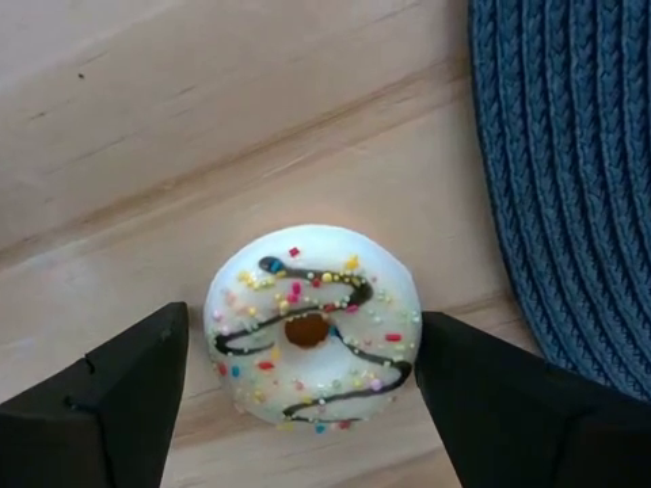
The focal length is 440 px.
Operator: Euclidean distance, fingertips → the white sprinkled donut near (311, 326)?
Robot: approx 1.1 centimetres
